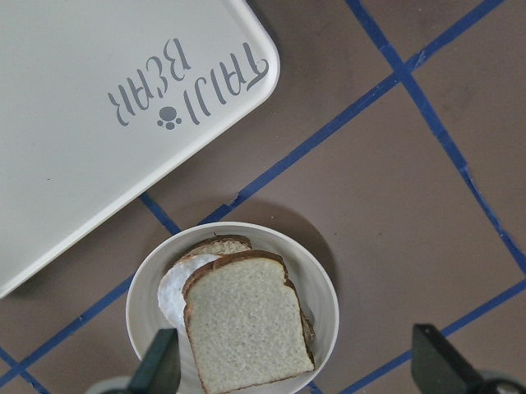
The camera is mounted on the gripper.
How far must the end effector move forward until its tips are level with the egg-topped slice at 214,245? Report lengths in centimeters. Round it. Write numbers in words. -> nineteen centimetres
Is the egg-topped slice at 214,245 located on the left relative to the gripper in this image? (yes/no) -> yes
